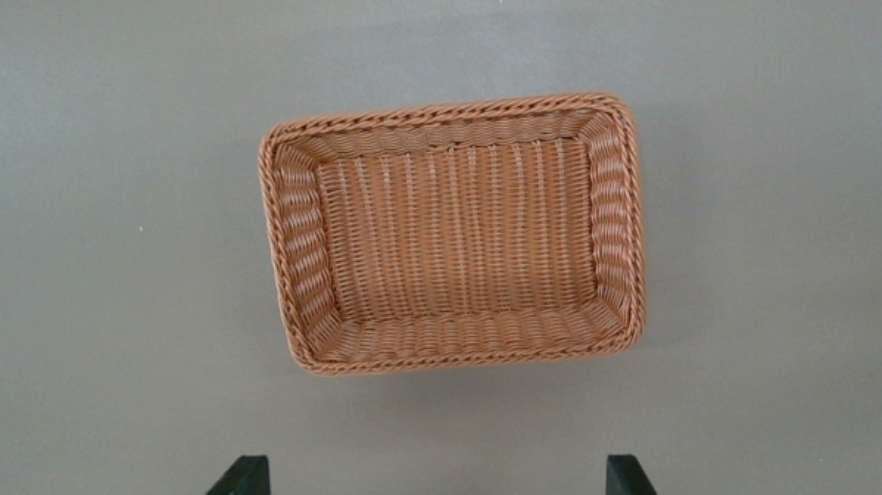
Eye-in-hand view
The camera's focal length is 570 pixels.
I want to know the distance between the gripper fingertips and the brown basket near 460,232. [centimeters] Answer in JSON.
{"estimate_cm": 42.6}
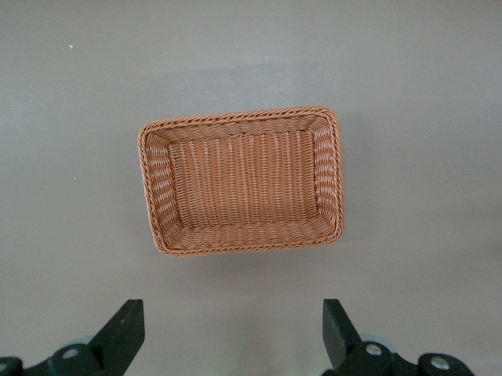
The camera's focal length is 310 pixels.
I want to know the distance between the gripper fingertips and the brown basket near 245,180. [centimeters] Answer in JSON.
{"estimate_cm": 42.6}
